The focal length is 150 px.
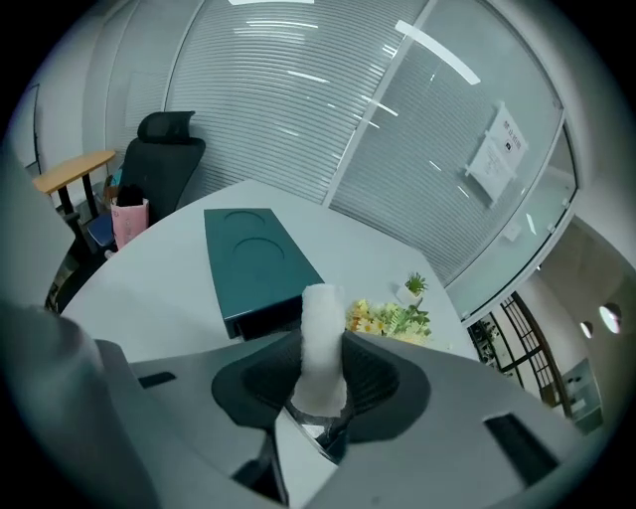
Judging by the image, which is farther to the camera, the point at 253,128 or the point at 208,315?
the point at 253,128

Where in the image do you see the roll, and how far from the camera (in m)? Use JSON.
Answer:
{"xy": [321, 334], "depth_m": 0.099}

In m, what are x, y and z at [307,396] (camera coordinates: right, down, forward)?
(-0.008, 0.104, 0.088)

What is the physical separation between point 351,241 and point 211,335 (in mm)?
487

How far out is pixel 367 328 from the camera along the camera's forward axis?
9.19 inches

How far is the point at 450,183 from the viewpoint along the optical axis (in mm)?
568

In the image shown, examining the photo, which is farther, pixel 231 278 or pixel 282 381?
pixel 231 278

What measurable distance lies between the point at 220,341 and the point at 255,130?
798 mm

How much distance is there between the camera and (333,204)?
0.732 m

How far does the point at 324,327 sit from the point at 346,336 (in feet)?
0.054

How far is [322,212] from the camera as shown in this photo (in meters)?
0.645

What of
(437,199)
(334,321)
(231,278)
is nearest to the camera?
(334,321)

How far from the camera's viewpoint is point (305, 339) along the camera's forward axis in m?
0.100

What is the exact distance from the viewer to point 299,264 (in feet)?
0.829

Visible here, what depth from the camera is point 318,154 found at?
1.944 feet

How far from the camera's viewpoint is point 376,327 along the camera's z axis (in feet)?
0.770

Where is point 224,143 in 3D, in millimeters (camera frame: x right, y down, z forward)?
(-471, -563, 571)

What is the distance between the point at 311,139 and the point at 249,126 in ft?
0.980
